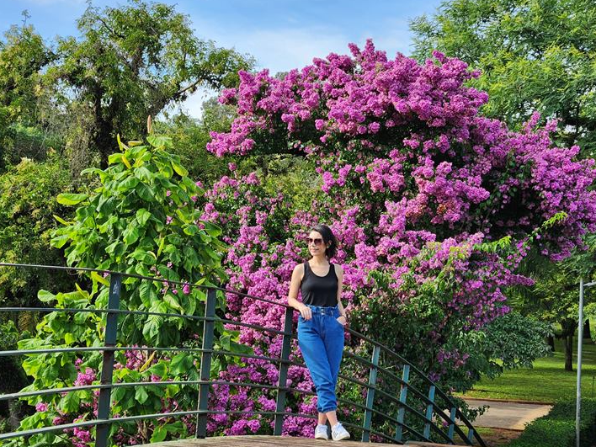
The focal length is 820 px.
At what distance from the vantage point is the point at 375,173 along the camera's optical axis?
40.3 feet

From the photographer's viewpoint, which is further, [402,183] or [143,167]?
[402,183]

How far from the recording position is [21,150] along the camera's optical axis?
25.7 meters

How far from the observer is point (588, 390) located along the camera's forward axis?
1457 inches

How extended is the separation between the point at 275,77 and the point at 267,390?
5665mm

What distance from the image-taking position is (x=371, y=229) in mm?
12433

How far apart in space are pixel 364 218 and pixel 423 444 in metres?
5.01

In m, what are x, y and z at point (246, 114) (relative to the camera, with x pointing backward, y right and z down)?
(-13.83, -0.87, -1.83)

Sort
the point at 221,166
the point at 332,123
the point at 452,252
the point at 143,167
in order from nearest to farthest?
1. the point at 143,167
2. the point at 452,252
3. the point at 332,123
4. the point at 221,166

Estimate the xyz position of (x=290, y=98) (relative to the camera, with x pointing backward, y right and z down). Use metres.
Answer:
(-13.52, -0.12, -2.05)

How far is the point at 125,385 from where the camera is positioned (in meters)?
4.84

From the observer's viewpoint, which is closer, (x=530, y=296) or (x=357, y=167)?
(x=357, y=167)

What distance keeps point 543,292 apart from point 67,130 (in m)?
24.9

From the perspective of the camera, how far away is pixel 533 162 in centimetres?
1265

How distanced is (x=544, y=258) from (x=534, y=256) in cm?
23

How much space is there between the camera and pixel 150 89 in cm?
2156

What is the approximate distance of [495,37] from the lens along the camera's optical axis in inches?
972

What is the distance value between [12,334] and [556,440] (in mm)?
13701

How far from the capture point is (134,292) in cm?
747

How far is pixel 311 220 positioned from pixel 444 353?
2.88 meters

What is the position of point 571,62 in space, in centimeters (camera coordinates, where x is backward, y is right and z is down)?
(-2237, 745, -439)

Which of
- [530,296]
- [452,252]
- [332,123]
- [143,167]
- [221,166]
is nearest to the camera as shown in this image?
[143,167]

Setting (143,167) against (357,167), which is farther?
(357,167)
